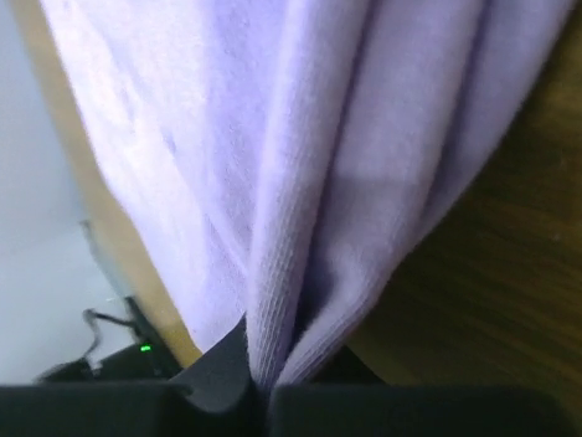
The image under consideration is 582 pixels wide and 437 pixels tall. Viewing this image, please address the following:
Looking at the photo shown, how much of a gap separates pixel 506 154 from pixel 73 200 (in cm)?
73.2

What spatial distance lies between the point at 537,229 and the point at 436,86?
0.03 m

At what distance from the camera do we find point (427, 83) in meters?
0.07

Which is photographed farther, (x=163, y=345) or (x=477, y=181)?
(x=163, y=345)

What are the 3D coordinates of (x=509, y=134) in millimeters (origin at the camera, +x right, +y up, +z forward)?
(38, 14, 83)

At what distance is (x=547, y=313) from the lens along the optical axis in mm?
90

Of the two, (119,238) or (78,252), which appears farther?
(78,252)

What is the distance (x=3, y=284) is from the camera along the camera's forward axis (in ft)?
2.35

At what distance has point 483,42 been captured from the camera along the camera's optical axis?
2.89 inches

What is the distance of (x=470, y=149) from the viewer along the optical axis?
0.08 m

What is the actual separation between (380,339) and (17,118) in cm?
64.8

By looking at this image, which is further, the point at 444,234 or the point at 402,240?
the point at 444,234

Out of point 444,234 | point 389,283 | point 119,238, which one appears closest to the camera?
point 444,234

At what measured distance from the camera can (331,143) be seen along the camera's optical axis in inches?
3.20

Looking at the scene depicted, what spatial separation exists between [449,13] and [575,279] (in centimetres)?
5.0

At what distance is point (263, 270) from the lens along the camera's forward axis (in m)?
0.09

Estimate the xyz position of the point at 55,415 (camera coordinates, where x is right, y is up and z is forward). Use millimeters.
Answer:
(-16, -13, 33)

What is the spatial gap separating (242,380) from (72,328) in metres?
0.82

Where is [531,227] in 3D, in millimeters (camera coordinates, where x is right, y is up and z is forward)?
(43, -2, 86)

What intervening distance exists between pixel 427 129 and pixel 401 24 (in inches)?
0.65

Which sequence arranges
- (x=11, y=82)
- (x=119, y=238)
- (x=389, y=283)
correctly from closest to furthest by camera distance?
(x=389, y=283) → (x=119, y=238) → (x=11, y=82)

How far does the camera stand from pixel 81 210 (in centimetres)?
73.5

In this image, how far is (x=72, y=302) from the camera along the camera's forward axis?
2.580 feet
